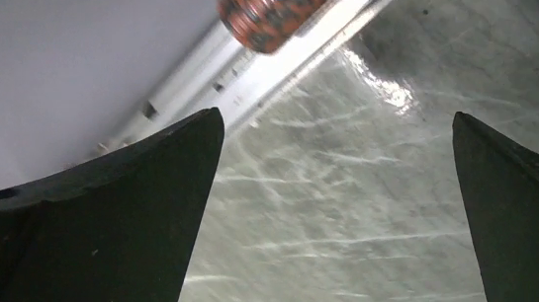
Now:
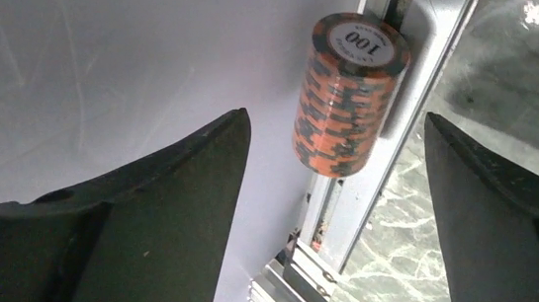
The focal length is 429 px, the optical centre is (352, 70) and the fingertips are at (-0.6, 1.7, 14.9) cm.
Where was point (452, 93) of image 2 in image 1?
[412, 3]
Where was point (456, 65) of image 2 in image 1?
out of view
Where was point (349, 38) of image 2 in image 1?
out of view
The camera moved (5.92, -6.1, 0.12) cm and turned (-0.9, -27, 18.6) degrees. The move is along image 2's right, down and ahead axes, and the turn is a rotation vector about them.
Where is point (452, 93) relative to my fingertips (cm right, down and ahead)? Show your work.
Match in image 1: (412, 3)
Lens distortion: small
Without the rotation = (412, 3) rotated by (0.9, 27, -18.6) degrees = (614, -73)
Parallax in y = -73 - 93 = -166 px
Pixels from centre = -73 - 70 = -143 px
Depth = (focal length * move down - pixels from centre * move ahead) / parallax = (429 * (-6.1) - (-143) * 0.12) / (-166) = (-2616.9 - (-17.16)) / (-166) = -2599.74 / (-166) = 15.7 cm
Right of the camera = (x - centre x) * depth / focal length = (452 - 352) * 15.7 / 429 = 3.7 cm
Down from the camera = (y - centre y) * depth / focal length = (93 - 70) * 15.7 / 429 = 0.8 cm
Offset = (right, down, depth) - fingertips = (3.7, 0.8, 15.7) - (-0.6, 1.7, 14.9) = (4.3, -0.9, 0.8) cm
Is that point where the fingertips would close? maybe
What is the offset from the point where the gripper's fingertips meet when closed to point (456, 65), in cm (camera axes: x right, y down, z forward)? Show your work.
Match in image 1: out of view, so can't triangulate
Depth by eye ~ 14.9 cm
Right of the camera = (x - centre x) * depth / focal length = (456 - 352) * 14.9 / 429 = 3.6 cm
Down from the camera = (y - centre y) * depth / focal length = (65 - 70) * 14.9 / 429 = -0.2 cm
Offset = (right, down, depth) - fingertips = (3.6, -0.2, 14.9) - (-0.6, 1.7, 14.9) = (4.2, -1.9, 0.0) cm
Is that point where the fingertips would close? no
